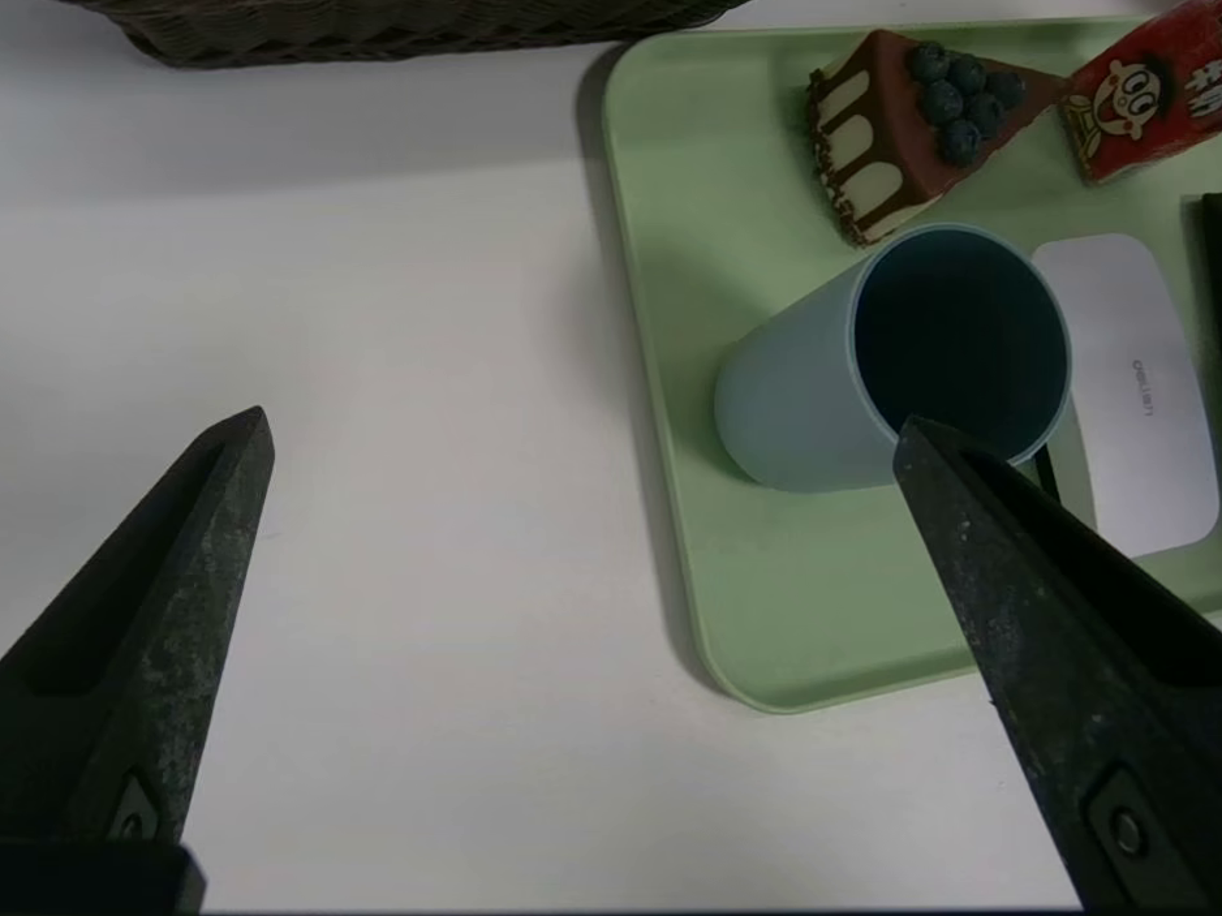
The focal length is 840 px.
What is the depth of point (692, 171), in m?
0.34
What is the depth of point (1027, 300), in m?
0.24
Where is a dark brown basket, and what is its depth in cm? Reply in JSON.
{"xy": [196, 28], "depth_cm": 27.3}
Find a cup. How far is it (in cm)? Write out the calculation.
Position in the image: (925, 338)
Edges: (716, 384), (1066, 329)
Apparent size = √((1066 - 716)² + (384 - 329)²) = 354 px
Real size ≈ 10.8 cm
Depth = focal length · real size / apparent size = 840 · 10.8 / 354 = 25.6 cm
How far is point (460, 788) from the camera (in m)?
0.30
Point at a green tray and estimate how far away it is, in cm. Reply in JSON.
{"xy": [821, 611], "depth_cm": 32.6}
